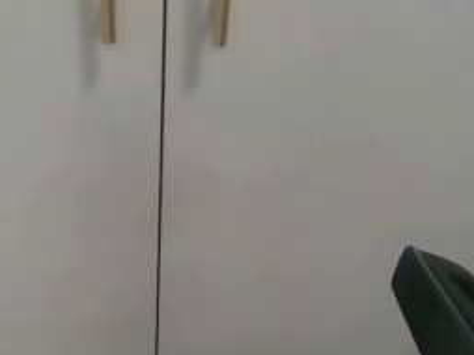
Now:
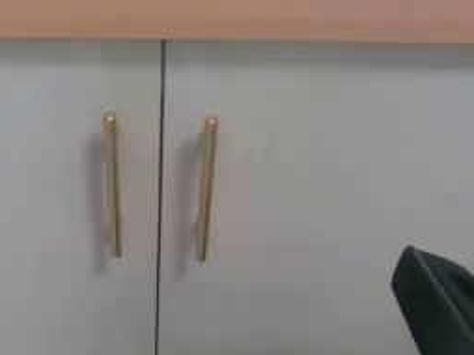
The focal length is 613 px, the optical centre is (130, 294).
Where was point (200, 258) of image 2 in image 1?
[219, 44]
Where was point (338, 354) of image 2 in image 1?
[383, 211]
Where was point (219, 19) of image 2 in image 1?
out of view
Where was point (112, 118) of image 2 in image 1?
out of view
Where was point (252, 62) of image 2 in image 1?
out of view
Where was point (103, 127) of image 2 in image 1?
out of view
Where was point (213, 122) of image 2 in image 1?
out of view
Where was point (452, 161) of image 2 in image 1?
out of view
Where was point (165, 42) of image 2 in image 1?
out of view
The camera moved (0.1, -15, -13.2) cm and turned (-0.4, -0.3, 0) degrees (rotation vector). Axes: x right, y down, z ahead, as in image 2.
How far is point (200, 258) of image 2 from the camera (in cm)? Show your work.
Same point in image 1: (219, 44)
Lens distortion: small
Without the rotation = (219, 44) rotated by (0.4, 0.3, 0) degrees = (223, 39)
Disparity in y = 39 − 258 = -219 px
Pixels from centre = 39 − 294 = -255 px
Depth = (focal length × move down − pixels from centre × move ahead) / disparity = (613 × (-15) − (-255) × (-13.2)) / (-219) = (-9195 − 3366) / (-219) = -12561 / (-219) = 57.4 cm
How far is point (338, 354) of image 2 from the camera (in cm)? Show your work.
Same point in image 1: (383, 211)
Lens distortion: small
Without the rotation = (383, 211) rotated by (0.4, 0.3, 0) degrees = (387, 206)
Disparity in y = 206 − 354 = -148 px
Pixels from centre = 206 − 294 = -88 px
Depth = (focal length × move down − pixels from centre × move ahead) / disparity = (613 × (-15) − (-88) × (-13.2)) / (-148) = (-9195 − 1161.6) / (-148) = -10356.6 / (-148) = 70.0 cm
